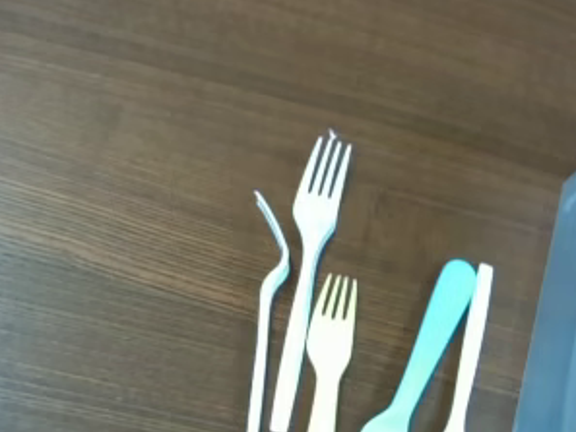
<question>Give me the depth of the spot at (427, 39). Give it in mm. Return JSON.</question>
<answer>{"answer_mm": 446}</answer>
<question>Give me the depth of the spot at (427, 26). Give it in mm. Return JSON.</question>
<answer>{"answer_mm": 451}</answer>
<question>Give me the depth of the spot at (509, 43). Give it in mm. Return JSON.</question>
<answer>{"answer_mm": 463}</answer>
<question>Give me the depth of the spot at (307, 245). Give it in mm. Return JSON.</question>
<answer>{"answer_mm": 365}</answer>
<question>Give me the depth of the spot at (107, 82). Give it in mm. Return JSON.</question>
<answer>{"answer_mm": 374}</answer>
<question>Give me the depth of the spot at (187, 105). Give it in mm. Return JSON.</question>
<answer>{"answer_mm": 382}</answer>
<question>So how far away from us is the spot at (150, 252) in this picture, in mm? Return JSON.</question>
<answer>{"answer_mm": 342}</answer>
